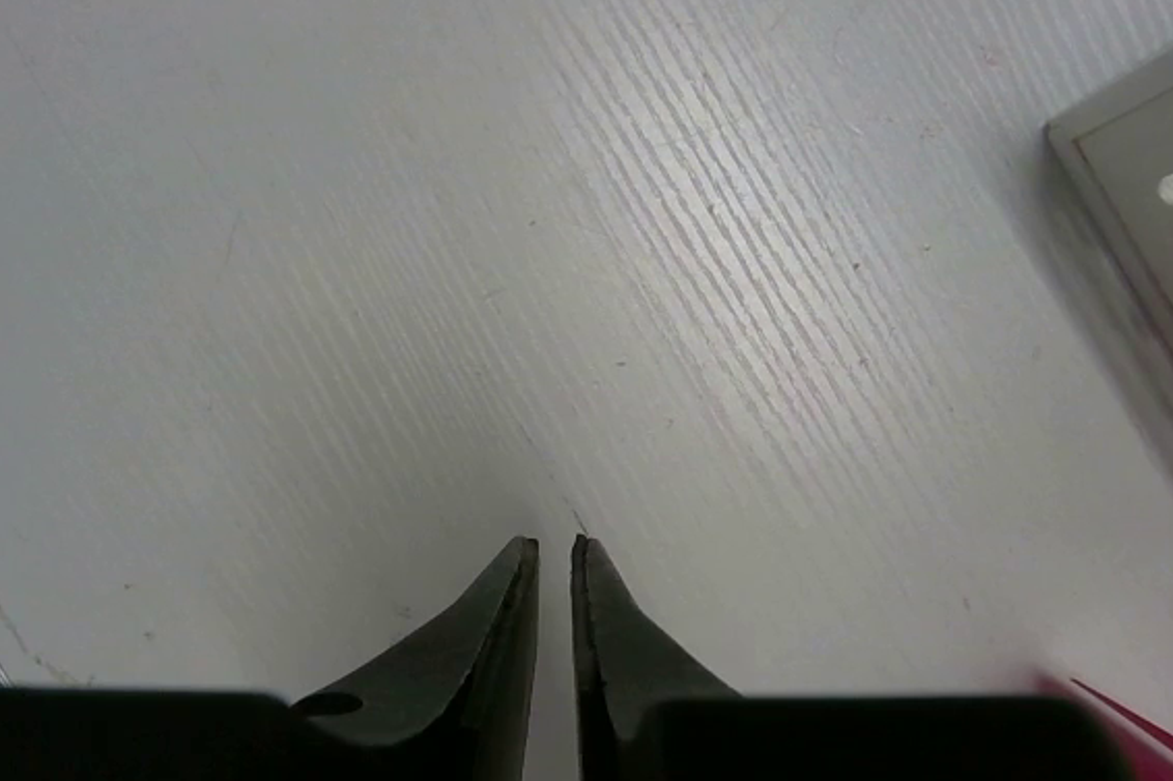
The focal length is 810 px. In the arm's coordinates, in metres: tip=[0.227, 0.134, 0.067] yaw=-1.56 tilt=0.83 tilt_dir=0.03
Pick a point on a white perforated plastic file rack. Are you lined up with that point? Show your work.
White perforated plastic file rack: pixel (1157, 146)
Spot straight below the gripper: (571, 520)
Offset right in the picture: about 0.122 m
Offset up in the picture: about 0.082 m
Picture right, in the arm's axes = (cos(yaw), sin(yaw)) = (cos(-1.56), sin(-1.56)) = (0.011, -1.000)
Picture up, in the arm's axes = (-sin(yaw), cos(yaw)) = (1.000, 0.011)
Move = offset right * picture right + offset up * picture up = 0.122 * (0.011, -1.000) + 0.082 * (1.000, 0.011) = (0.083, -0.121) m
Target = tip + move = (0.227, 0.134) + (0.083, -0.121) = (0.310, 0.013) m
Length of the move = sqrt(0.083^2 + (-0.121)^2) = 0.147 m
Lined up (within 0.02 m)? 0.147 >= 0.02, so no
